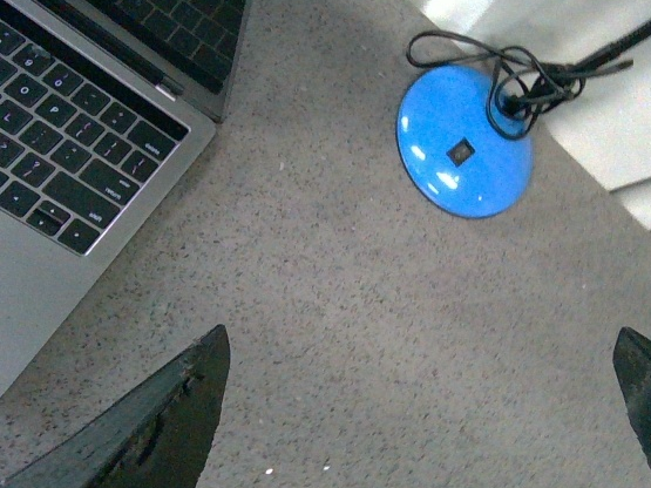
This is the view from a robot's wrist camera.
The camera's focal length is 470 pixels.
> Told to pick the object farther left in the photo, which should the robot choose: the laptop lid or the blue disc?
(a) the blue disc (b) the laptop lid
b
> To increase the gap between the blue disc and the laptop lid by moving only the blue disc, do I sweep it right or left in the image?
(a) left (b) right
b
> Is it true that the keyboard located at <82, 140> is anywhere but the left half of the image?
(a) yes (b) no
b
